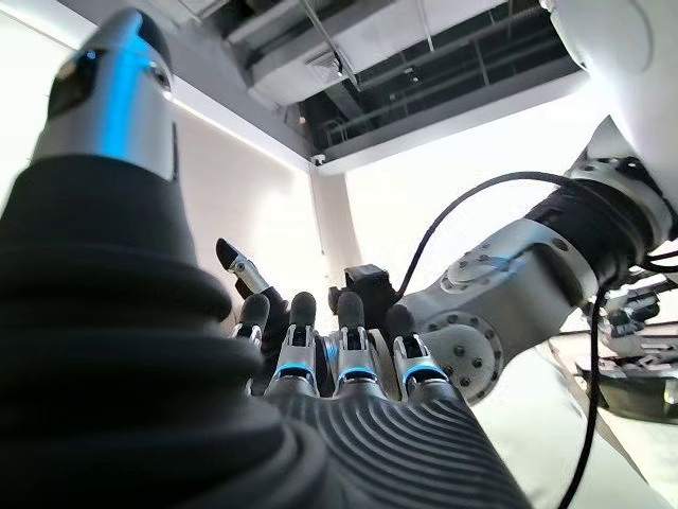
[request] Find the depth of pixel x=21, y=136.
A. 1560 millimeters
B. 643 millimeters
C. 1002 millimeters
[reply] A
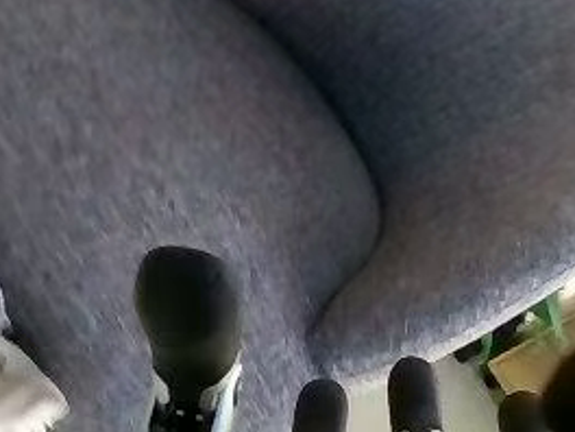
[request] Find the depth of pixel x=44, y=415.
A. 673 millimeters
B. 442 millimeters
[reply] B
